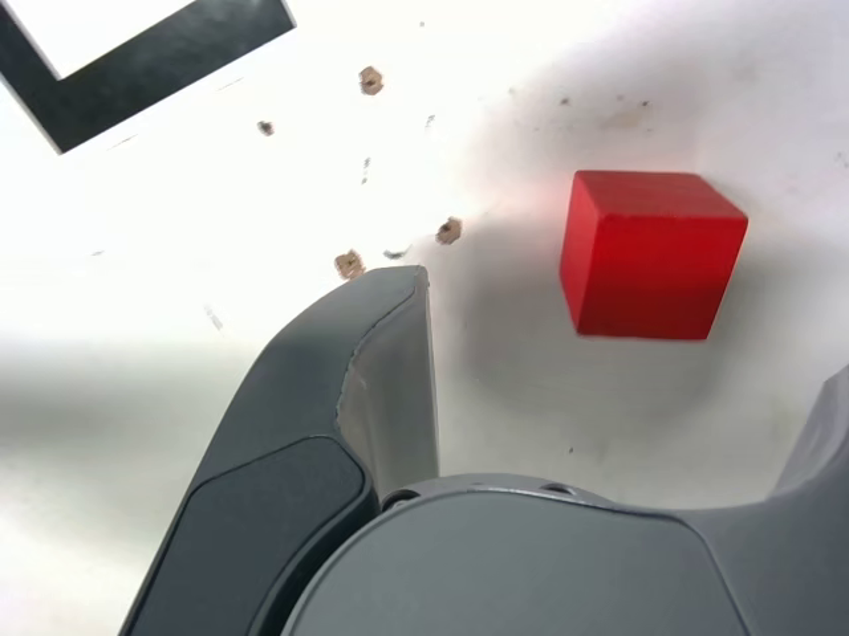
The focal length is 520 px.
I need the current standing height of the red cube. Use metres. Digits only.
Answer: 0.041
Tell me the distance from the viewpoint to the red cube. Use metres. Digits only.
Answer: 0.140
